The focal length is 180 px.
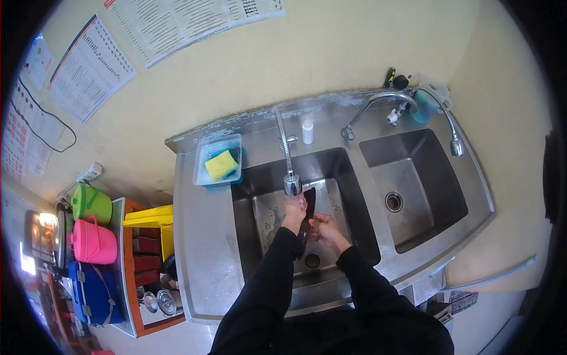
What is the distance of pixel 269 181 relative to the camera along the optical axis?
107.2cm

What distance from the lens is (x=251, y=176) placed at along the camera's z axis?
2.982 ft

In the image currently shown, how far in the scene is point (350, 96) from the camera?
638mm

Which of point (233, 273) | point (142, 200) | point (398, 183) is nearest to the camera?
point (233, 273)

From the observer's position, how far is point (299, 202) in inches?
19.76

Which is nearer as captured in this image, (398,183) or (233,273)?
(233,273)

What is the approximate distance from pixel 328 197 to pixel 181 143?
0.744 m

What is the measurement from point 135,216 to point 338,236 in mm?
838

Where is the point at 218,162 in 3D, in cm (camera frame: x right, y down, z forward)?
(-22.2, -5.0, 63.8)

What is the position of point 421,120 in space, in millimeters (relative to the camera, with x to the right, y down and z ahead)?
(670, -260, 639)

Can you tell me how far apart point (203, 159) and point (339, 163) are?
567 mm

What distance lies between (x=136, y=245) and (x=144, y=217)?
789 millimetres

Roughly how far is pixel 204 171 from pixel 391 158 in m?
0.945

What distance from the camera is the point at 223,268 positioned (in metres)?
0.548

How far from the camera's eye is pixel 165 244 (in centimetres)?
93.8

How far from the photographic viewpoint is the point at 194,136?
2.210 feet

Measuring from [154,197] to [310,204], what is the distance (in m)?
1.159

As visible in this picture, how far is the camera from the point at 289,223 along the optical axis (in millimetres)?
462

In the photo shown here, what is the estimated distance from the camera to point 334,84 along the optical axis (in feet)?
1.979

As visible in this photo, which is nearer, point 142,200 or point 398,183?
point 398,183

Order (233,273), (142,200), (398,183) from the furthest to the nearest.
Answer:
(142,200) > (398,183) > (233,273)

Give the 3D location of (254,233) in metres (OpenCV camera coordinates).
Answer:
(-0.124, 0.280, 0.855)
